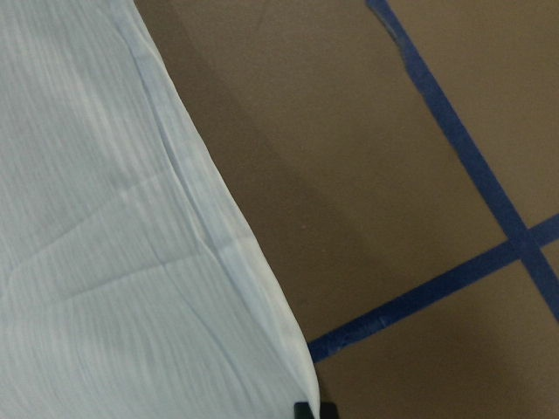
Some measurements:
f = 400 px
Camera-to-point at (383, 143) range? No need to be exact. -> 20 centimetres
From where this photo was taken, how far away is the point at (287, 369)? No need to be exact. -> 18 centimetres
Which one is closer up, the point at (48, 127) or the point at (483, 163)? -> The point at (483, 163)
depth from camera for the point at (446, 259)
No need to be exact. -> 19 centimetres
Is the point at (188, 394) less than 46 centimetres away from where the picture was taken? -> Yes
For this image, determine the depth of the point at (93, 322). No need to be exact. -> 21 centimetres
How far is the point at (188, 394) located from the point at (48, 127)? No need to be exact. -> 16 centimetres
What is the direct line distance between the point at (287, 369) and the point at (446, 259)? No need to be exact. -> 9 centimetres
